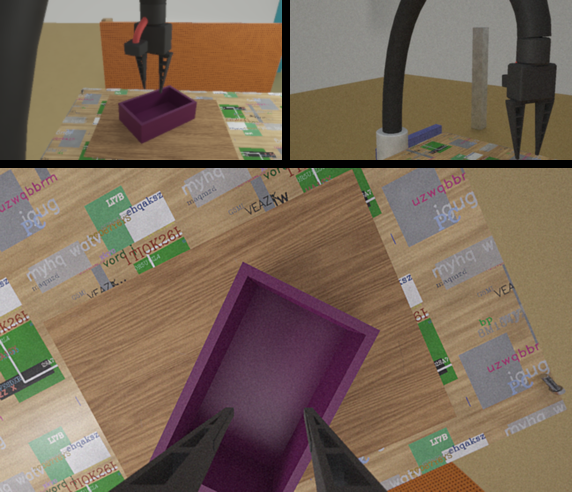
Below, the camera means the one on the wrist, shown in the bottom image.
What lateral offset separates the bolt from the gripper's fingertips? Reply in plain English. The left/right displacement of the bolt relative to the tool tip is 26.2 centimetres to the right.
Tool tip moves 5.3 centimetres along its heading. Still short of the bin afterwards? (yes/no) yes
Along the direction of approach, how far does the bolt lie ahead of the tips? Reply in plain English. The gripper's remaining advance to be level with the bolt is 8.1 centimetres.
